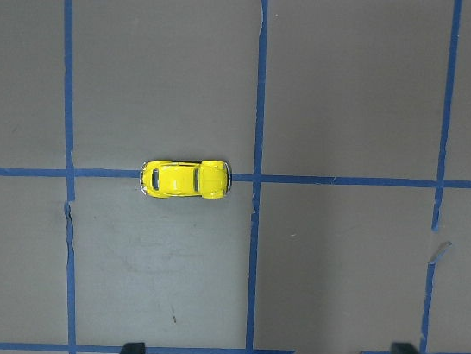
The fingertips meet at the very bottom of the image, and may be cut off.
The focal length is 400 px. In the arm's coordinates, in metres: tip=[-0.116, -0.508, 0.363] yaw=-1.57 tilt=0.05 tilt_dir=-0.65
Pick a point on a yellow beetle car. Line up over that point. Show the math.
Yellow beetle car: at (165, 179)
Going straight down, the gripper lands at: (237, 230)
Offset right in the image: about -0.087 m
Offset up in the image: about 0.071 m
Image right, in the arm's axes = (cos(yaw), sin(yaw)) = (cos(-1.57), sin(-1.57)) = (0.001, -1.000)
Image up, in the arm's axes = (-sin(yaw), cos(yaw)) = (1.000, 0.001)
Move = offset right * image right + offset up * image up = -0.087 * (0.001, -1.000) + 0.071 * (1.000, 0.001) = (0.071, 0.087) m
Target = tip + move = (-0.116, -0.508) + (0.071, 0.087) = (-0.045, -0.421) m
Length of the move = sqrt(0.071^2 + 0.087^2) = 0.112 m
Lined up before the move (within 0.02 m)? 0.112 >= 0.02, so no
